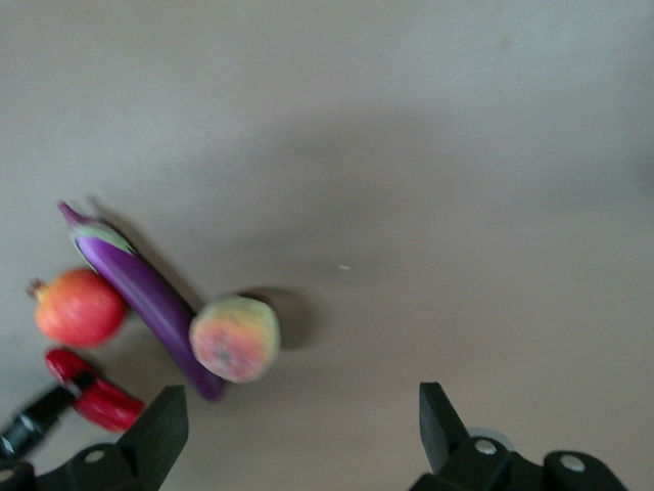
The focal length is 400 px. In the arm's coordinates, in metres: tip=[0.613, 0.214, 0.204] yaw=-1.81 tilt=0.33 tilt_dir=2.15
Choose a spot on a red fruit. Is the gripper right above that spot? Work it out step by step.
Red fruit: pixel (80, 309)
Spot straight below the gripper: (367, 236)
Gap right in the picture ≈ -0.259 m
Gap up in the picture ≈ -0.066 m
Picture right, in the arm's axes = (cos(yaw), sin(yaw)) = (cos(-1.81), sin(-1.81)) = (-0.237, -0.972)
Picture up, in the arm's axes = (-sin(yaw), cos(yaw)) = (0.972, -0.237)
Move = gap right · picture right + gap up · picture up = -0.259 · (-0.237, -0.972) + (-0.066) · (0.972, -0.237) = (-0.003, 0.267) m
Goal = tip + move = (0.613, 0.214) + (-0.003, 0.267) = (0.610, 0.481) m
Distance to move = √((-0.003)² + 0.267²) = 0.267 m
Lined up (within 0.02 m)? 0.267 ≥ 0.02, so no
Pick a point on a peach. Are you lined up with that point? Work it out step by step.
Peach: pixel (235, 331)
Spot straight below the gripper: (367, 236)
Gap right in the picture ≈ -0.105 m
Gap up in the picture ≈ -0.074 m
Picture right, in the arm's axes = (cos(yaw), sin(yaw)) = (cos(-1.81), sin(-1.81)) = (-0.237, -0.972)
Picture up, in the arm's axes = (-sin(yaw), cos(yaw)) = (0.972, -0.237)
Move = gap right · picture right + gap up · picture up = -0.105 · (-0.237, -0.972) + (-0.074) · (0.972, -0.237) = (-0.047, 0.120) m
Goal = tip + move = (0.613, 0.214) + (-0.047, 0.120) = (0.566, 0.334) m
Distance to move = √((-0.047)² + 0.120²) = 0.129 m
Lined up (within 0.02 m)? 0.129 ≥ 0.02, so no
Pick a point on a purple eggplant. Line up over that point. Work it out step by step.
Purple eggplant: pixel (105, 250)
Spot straight below the gripper: (367, 236)
Gap right in the picture ≈ -0.240 m
Gap up in the picture ≈ -0.015 m
Picture right, in the arm's axes = (cos(yaw), sin(yaw)) = (cos(-1.81), sin(-1.81)) = (-0.237, -0.972)
Picture up, in the arm's axes = (-sin(yaw), cos(yaw)) = (0.972, -0.237)
Move = gap right · picture right + gap up · picture up = -0.240 · (-0.237, -0.972) + (-0.015) · (0.972, -0.237) = (0.042, 0.237) m
Goal = tip + move = (0.613, 0.214) + (0.042, 0.237) = (0.655, 0.451) m
Distance to move = √(0.042² + 0.237²) = 0.241 m
Already lined up (within 0.02 m)? 0.241 ≥ 0.02, so no
